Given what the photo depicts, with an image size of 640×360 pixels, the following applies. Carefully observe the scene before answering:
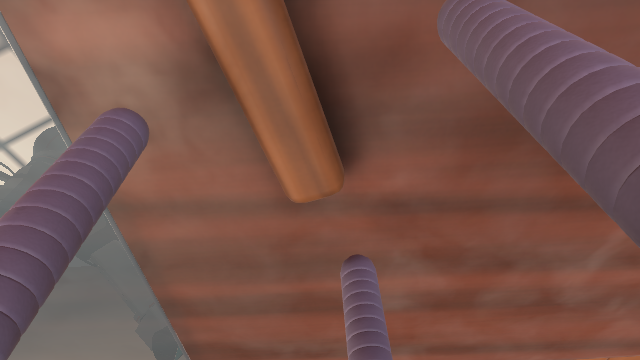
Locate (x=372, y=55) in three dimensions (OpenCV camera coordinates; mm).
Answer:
(20, -48, 139)

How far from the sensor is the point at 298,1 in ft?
0.417

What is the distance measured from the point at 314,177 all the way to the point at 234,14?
0.220 feet

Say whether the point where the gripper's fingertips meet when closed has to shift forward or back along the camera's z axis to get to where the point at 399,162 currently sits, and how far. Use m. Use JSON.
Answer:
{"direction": "forward", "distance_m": 0.030}

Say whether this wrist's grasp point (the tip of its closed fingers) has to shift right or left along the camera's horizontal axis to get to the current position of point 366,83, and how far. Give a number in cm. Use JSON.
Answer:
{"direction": "right", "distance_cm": 2.1}

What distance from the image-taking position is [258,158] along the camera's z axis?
0.547 feet

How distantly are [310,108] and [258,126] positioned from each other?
0.067 ft

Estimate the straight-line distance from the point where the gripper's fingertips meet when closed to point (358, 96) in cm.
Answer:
3.1

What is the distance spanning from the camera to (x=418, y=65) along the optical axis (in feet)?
0.466

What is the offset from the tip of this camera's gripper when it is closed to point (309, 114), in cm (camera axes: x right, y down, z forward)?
(-0.1, -1.3, -0.8)

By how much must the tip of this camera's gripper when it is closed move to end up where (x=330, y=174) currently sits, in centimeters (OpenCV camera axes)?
(0.7, 0.9, 0.9)

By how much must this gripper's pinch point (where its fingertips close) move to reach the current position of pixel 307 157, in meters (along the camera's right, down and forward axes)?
(-0.002, 0.002, 0.002)

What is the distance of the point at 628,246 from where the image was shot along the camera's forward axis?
0.211 meters

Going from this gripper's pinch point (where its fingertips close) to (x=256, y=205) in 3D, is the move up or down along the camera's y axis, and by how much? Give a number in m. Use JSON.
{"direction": "down", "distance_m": 0.024}

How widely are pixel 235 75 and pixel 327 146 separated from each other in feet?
0.143

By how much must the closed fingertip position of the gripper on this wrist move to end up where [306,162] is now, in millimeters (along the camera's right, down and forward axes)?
(-3, 4, 4)

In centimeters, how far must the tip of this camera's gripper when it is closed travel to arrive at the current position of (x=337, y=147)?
2.6

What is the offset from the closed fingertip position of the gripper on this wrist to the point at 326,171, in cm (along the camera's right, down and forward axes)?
(0.5, 0.8, 0.8)

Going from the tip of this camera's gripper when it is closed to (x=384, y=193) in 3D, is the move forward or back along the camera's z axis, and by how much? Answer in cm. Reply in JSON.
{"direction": "forward", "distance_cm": 4.1}

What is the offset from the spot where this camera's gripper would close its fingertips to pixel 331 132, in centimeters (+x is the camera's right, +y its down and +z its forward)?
(0.8, -1.0, 1.9)
